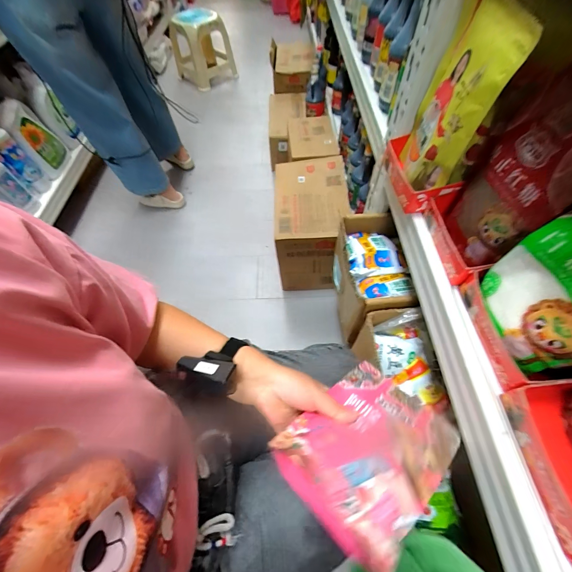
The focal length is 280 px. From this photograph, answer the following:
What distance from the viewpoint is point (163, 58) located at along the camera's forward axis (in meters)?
2.044

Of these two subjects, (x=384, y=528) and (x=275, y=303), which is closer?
(x=384, y=528)

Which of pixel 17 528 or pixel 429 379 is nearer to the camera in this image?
pixel 17 528

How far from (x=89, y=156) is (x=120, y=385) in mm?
1451

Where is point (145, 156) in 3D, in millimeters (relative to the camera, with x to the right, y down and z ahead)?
(-516, -474, 1031)

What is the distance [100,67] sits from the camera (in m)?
0.828

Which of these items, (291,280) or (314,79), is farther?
(314,79)

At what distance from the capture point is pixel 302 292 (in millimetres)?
1070

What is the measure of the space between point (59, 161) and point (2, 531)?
1.399 m

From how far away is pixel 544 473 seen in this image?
27.2 cm

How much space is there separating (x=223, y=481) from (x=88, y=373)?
0.261 metres

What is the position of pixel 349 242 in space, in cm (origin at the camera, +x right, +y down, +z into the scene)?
(16.2, -11.1, 71.2)

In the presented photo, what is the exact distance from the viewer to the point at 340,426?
1.073 ft

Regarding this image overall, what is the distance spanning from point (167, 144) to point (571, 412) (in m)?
1.584

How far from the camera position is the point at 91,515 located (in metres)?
0.164

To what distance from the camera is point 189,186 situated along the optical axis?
1478 millimetres

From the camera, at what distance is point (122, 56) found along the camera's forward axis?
840 mm

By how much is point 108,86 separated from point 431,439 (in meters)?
1.198

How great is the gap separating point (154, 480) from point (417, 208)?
1.670ft

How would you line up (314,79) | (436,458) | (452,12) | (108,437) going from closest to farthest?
(108,437) → (436,458) → (452,12) → (314,79)

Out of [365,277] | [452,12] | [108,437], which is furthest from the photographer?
[365,277]

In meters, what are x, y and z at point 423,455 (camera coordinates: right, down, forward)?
(0.154, 0.190, 0.316)

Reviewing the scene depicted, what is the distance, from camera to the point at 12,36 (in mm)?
684
